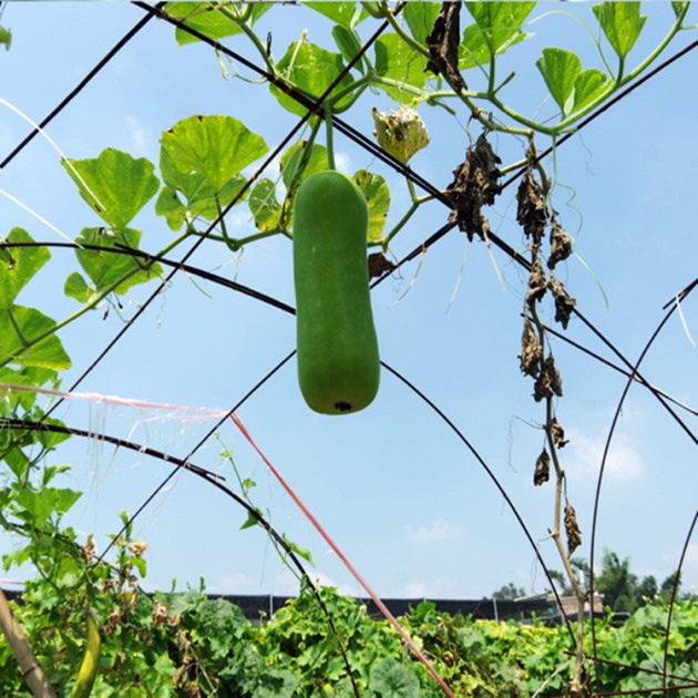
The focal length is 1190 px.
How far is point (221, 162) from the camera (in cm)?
203.5
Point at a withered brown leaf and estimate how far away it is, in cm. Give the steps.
Position in the image: (474, 188)
Edge pixels: (468, 238), (483, 135)
Span in pixels = √((483 - 468)² + (238 - 135)²) = 104 px
Real span ≈ 14.8 cm
Distance = focal length × real span / span in pixels = 1190 × 14.8 / 104 = 169.3 cm
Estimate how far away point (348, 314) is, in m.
1.54
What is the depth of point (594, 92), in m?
1.87
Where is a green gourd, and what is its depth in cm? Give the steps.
Position in the image: (334, 296)
Edge pixels: (327, 172), (340, 413)
Span in pixels = √((340 - 327)² + (413 - 172)²) = 241 px
Real span ≈ 31.6 cm
Distance = focal length × real span / span in pixels = 1190 × 31.6 / 241 = 156.0 cm
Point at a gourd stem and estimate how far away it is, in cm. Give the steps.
Position in the image: (329, 135)
Edge pixels: (327, 102), (331, 168)
Span in pixels = √((331 - 327)² + (168 - 102)²) = 66 px
Real span ≈ 9.5 cm
Distance = focal length × real span / span in pixels = 1190 × 9.5 / 66 = 171.3 cm
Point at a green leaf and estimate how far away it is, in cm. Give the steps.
Position in the image: (208, 150)
Edge pixels: (161, 156), (265, 143)
Span in pixels = √((265 - 161)² + (156 - 143)²) = 105 px
Real span ≈ 17.7 cm
Distance = focal length × real span / span in pixels = 1190 × 17.7 / 105 = 200.6 cm
